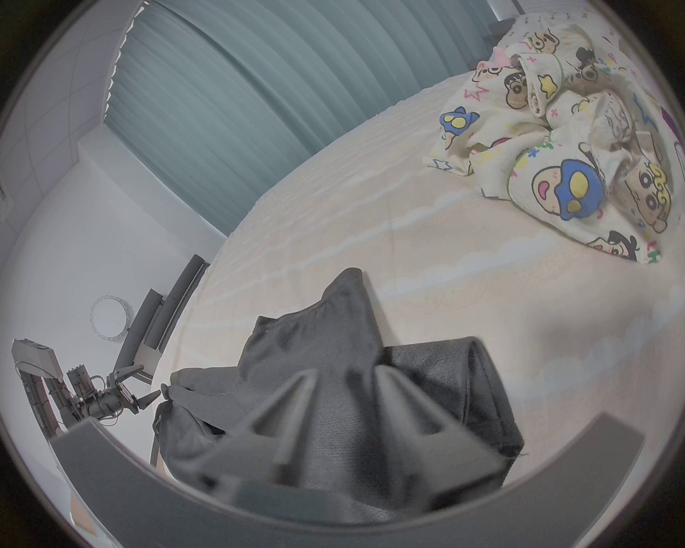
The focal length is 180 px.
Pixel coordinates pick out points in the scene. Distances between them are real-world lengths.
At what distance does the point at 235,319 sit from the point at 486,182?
14.66 inches

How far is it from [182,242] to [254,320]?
7.898 feet

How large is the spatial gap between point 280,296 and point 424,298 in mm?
177

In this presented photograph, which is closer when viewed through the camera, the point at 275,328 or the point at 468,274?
the point at 468,274

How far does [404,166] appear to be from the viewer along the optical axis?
0.234 metres

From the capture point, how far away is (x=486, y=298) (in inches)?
3.56

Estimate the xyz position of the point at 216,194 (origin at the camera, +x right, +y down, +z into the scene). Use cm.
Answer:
(-140.9, -89.0, 171.9)

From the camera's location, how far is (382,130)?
0.431 meters

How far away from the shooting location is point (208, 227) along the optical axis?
205.2cm

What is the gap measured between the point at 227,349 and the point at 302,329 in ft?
0.556

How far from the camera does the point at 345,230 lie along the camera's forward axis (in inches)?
8.95

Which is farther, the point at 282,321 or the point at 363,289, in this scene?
the point at 282,321

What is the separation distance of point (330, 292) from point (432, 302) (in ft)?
0.296

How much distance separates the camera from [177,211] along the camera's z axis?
1.719m

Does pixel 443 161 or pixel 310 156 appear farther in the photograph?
pixel 310 156

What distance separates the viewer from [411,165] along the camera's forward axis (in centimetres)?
22.3

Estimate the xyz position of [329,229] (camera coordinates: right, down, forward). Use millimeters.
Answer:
(-17, -61, 252)

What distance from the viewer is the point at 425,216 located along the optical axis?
6.18 inches

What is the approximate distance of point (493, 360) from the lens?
0.072 metres

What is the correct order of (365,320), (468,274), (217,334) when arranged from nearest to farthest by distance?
(468,274) → (365,320) → (217,334)

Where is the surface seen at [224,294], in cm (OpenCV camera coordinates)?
(-28.2, 5.0, 39.8)

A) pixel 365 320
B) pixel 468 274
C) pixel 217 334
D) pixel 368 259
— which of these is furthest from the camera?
pixel 217 334

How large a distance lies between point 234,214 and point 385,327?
237.2cm
